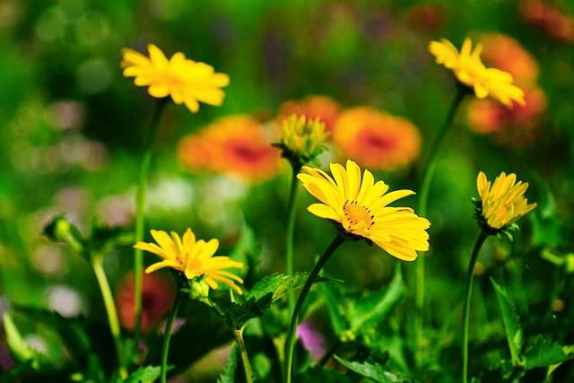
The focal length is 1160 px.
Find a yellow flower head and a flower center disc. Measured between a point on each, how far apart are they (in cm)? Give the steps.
Yellow flower head: at (367, 209), depth ≈ 49.0 cm
Flower center disc: at (356, 218), depth ≈ 48.2 cm
Offset across the image ≈ 0.6 cm
Depth offset = 49.0 - 48.2 = 0.8 cm
Straight-line distance = √(offset across the image² + depth offset²) = √(0.6² + 0.8²) = 1.0 cm
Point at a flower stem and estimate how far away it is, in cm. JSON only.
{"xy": [422, 213], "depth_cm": 62.8}
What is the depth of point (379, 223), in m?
0.484
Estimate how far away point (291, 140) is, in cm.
56.3
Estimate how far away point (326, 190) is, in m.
0.485
